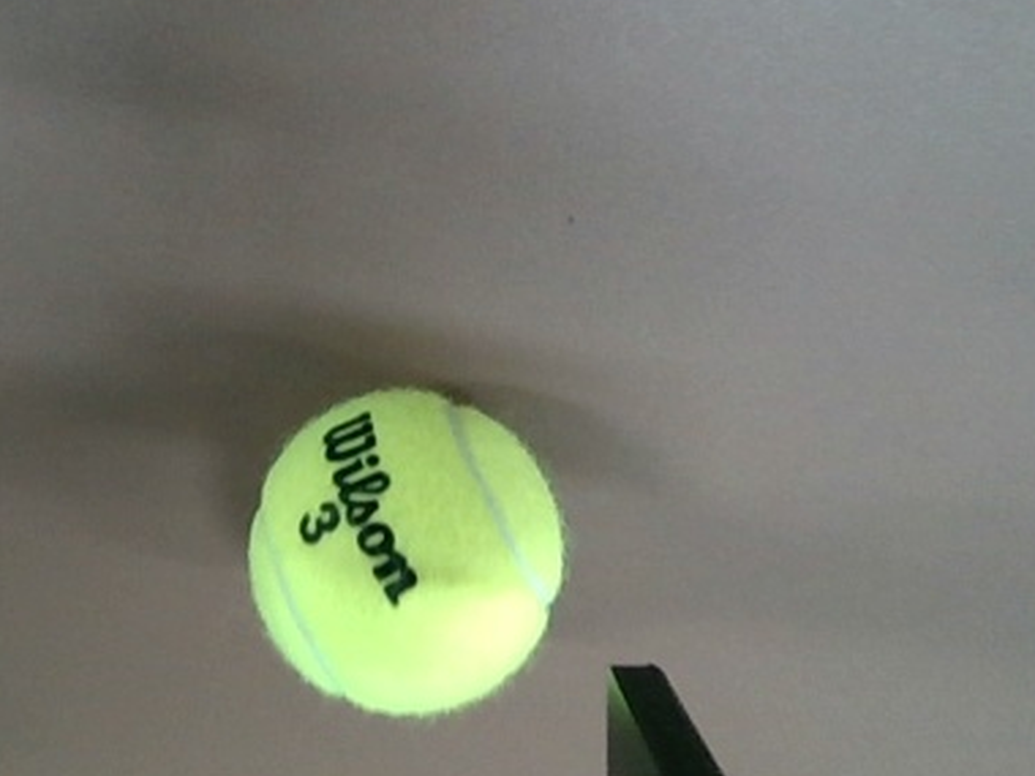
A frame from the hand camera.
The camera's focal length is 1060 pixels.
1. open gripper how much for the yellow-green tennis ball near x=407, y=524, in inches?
To fit around the yellow-green tennis ball near x=407, y=524, the fingers should spread 2.5 in.
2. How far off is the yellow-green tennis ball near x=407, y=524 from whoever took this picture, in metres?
From the viewpoint of this photo, the yellow-green tennis ball near x=407, y=524 is 0.203 m away.
